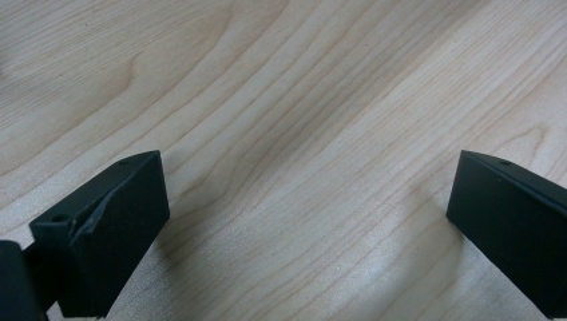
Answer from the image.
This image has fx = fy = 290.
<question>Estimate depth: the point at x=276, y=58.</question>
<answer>15.3 centimetres</answer>
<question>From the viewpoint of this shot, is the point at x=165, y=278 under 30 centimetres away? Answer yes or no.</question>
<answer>yes</answer>
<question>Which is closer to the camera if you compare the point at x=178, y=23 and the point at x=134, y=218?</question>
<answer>the point at x=134, y=218</answer>
